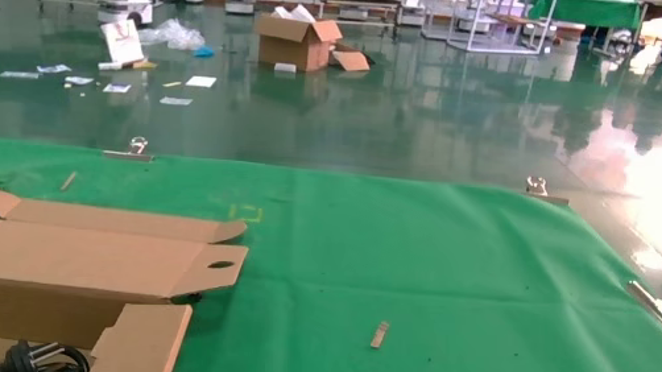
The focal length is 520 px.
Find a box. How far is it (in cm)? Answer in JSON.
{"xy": [298, 44], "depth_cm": 411.7}
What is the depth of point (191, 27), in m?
5.53
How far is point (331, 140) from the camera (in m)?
3.05
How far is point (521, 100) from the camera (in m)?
3.98
